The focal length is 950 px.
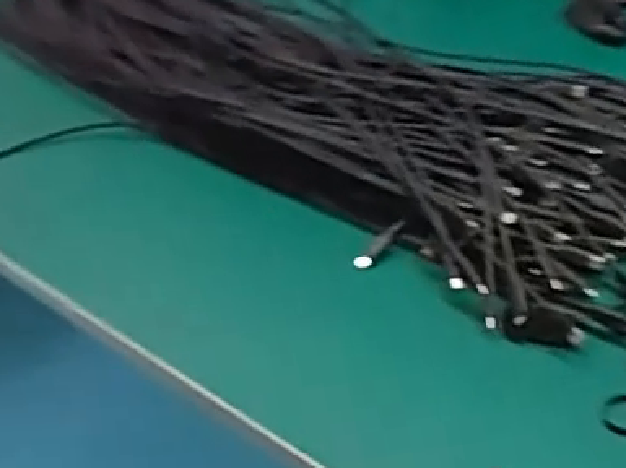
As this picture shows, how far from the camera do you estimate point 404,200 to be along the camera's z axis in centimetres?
63.7

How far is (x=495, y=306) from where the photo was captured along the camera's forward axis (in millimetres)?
575

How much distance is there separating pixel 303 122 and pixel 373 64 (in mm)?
110

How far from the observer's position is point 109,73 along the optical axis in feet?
2.724

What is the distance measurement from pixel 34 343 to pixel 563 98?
1.313 meters

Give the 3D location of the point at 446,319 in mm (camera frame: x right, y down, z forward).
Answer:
(84, 54, 598)

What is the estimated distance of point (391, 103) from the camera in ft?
2.294

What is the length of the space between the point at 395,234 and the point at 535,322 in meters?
0.122

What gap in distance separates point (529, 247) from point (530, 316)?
0.053 metres

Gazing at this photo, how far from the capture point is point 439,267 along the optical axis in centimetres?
61.2

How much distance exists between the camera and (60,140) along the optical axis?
2.647 feet

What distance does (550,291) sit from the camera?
22.24 inches

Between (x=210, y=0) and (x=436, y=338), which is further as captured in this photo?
(x=210, y=0)

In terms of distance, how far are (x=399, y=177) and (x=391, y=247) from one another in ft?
0.157

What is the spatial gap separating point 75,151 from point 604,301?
1.476 ft

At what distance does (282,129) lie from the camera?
70.2 centimetres

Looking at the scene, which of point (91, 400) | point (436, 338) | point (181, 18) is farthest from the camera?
point (91, 400)

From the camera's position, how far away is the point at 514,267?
1.946ft

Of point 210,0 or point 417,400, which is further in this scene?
point 210,0

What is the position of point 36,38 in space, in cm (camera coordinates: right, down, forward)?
(-26.3, -18.8, 93.0)

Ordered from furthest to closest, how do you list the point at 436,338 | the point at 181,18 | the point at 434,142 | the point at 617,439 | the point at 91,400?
1. the point at 91,400
2. the point at 181,18
3. the point at 434,142
4. the point at 436,338
5. the point at 617,439

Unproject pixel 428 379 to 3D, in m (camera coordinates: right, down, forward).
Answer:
(0.074, 0.093, 0.607)

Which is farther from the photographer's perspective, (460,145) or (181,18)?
(181,18)
